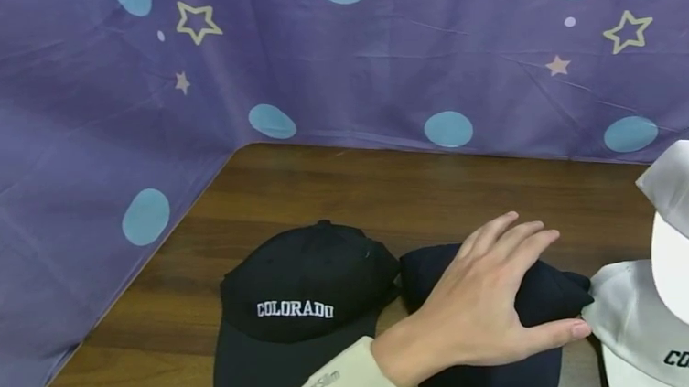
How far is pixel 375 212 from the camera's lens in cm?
65.8

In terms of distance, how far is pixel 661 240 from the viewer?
1.241 ft

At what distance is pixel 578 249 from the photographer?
1.837ft

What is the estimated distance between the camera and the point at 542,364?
1.388 ft

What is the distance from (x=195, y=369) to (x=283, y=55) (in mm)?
473

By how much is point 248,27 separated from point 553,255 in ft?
1.859

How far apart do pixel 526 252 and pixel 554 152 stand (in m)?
0.431

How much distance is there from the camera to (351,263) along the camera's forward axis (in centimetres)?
48.6

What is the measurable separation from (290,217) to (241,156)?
0.745 feet

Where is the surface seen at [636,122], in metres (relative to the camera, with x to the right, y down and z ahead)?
(0.473, -0.126, 0.625)

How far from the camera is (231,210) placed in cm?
71.1

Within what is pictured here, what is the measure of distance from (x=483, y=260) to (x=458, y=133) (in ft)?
1.331

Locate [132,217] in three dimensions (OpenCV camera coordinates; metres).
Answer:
(-0.262, 0.032, 0.636)

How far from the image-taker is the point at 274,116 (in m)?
0.798

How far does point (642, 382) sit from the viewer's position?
1.282 feet

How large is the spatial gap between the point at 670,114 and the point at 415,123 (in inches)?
16.63

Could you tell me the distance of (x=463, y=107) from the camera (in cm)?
68.6

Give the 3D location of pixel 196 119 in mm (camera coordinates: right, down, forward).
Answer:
(-218, -127, 723)
